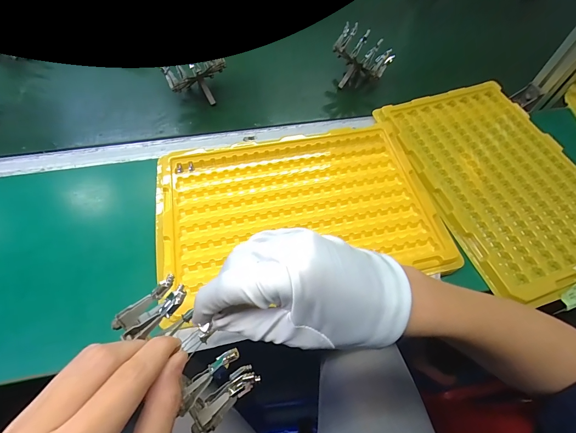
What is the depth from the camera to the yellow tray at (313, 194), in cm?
43.2
